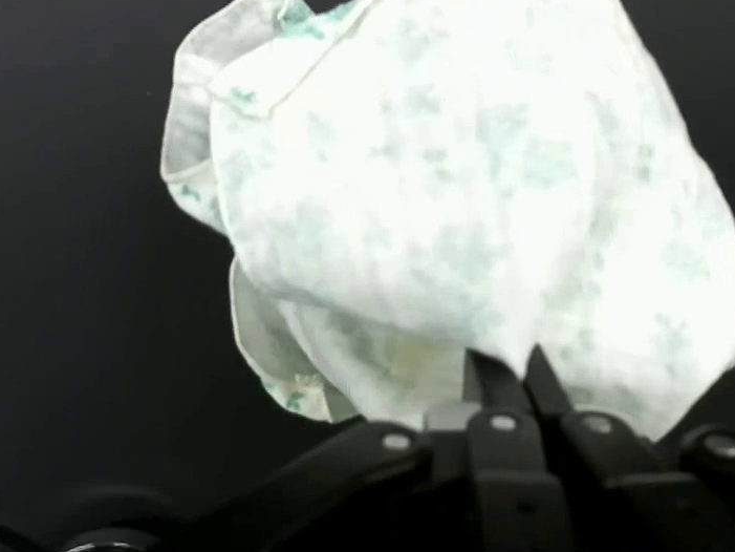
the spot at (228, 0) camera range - 38 cm
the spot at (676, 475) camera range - 11 cm
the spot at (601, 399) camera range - 17 cm
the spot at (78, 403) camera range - 42 cm
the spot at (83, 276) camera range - 40 cm
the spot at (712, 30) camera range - 41 cm
